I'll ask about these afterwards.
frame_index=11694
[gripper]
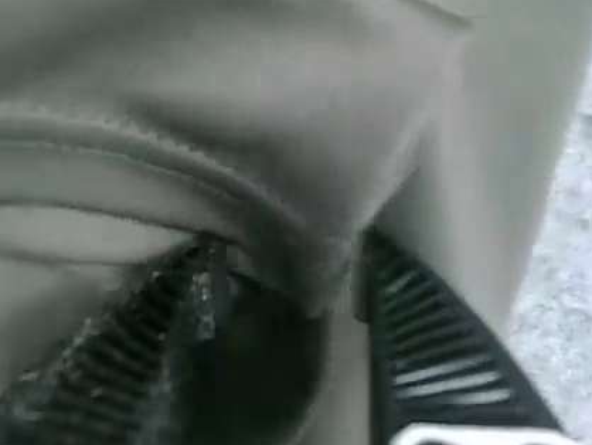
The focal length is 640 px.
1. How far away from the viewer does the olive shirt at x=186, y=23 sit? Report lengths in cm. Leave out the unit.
10.9
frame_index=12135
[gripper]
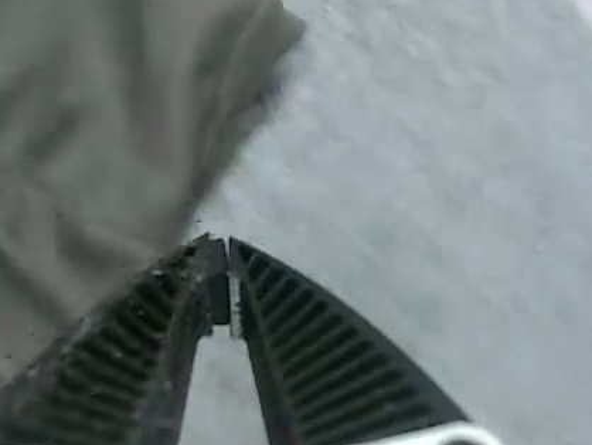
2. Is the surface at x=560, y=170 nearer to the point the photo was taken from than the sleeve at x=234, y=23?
No.
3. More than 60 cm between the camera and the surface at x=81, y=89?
No.
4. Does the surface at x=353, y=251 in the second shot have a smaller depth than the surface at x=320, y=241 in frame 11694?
No.
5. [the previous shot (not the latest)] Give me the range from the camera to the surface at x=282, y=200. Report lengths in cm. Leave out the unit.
12.7
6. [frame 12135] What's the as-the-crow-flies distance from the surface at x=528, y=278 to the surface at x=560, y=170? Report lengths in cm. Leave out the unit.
7.0
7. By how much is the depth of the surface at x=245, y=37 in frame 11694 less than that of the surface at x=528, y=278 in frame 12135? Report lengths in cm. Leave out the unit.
26.2
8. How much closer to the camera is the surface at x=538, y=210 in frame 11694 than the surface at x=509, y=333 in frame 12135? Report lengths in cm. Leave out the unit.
20.7
